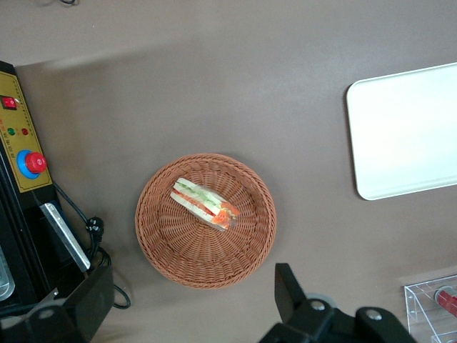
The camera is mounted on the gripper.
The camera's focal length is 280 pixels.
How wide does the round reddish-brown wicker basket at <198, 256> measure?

~0.291 m

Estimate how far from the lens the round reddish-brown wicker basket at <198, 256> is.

~0.630 m

